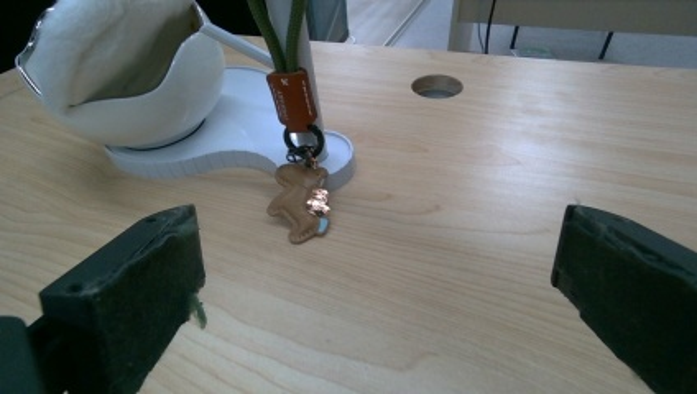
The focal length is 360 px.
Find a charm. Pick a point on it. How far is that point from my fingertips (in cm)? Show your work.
Where the fingertips would meet: pixel (375, 217), depth ≈ 11.2 cm
Charm: pixel (298, 204), depth ≈ 22.9 cm
Forward = object depth - fingertip depth = 22.9 - 11.2 = 11.7 cm
Right of the fingertips ≈ -4.0 cm
Down from the fingertips ≈ -0.2 cm
Total distance = √(forward² + right² + down²) = √(11.7² + (-4.0)² + (-0.2)²) = 12.4 cm
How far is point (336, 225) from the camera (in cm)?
23.0
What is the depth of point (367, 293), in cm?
19.4
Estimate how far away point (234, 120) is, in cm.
30.9
